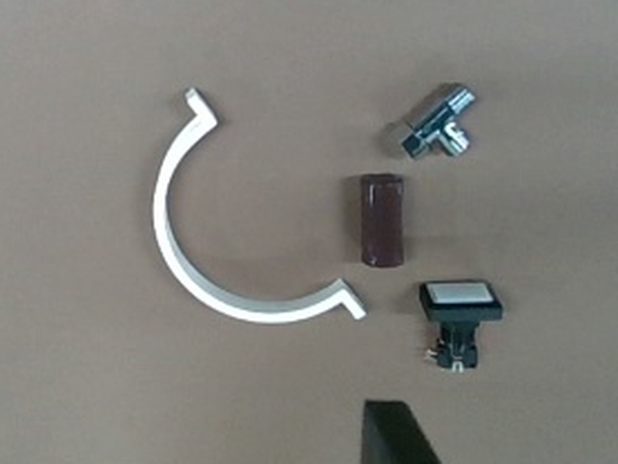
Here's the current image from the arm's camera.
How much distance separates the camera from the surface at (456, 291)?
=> ~64.3 cm
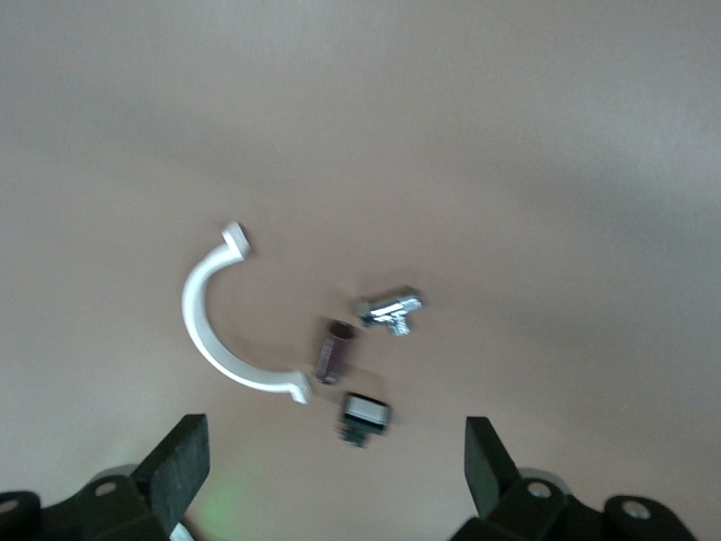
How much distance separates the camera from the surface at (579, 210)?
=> ~37.2 cm
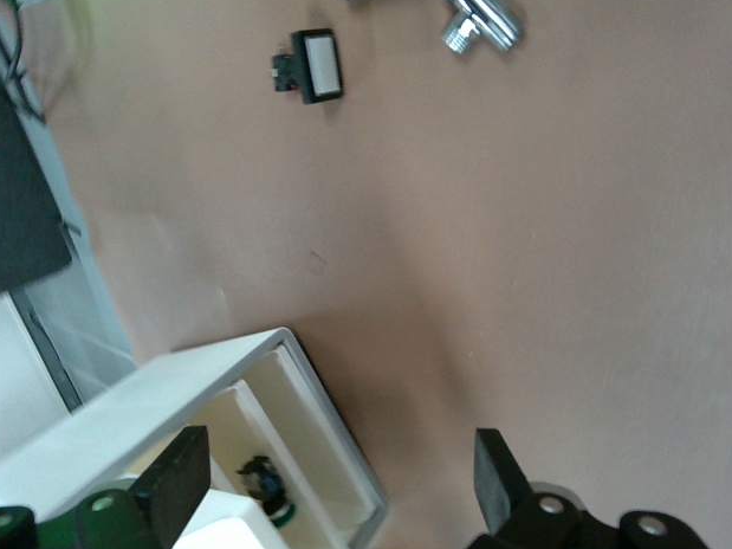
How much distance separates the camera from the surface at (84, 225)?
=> ~73.7 cm
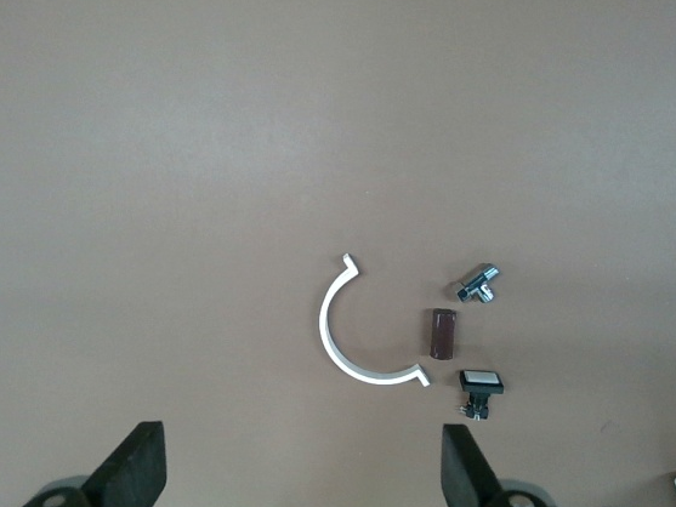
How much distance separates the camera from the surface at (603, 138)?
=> ~57.2 cm
